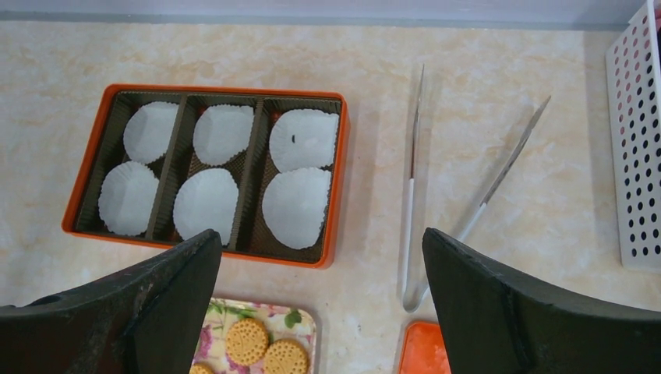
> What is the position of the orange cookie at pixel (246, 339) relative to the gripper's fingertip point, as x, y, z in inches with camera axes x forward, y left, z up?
(8.8, 3.5, -5.8)
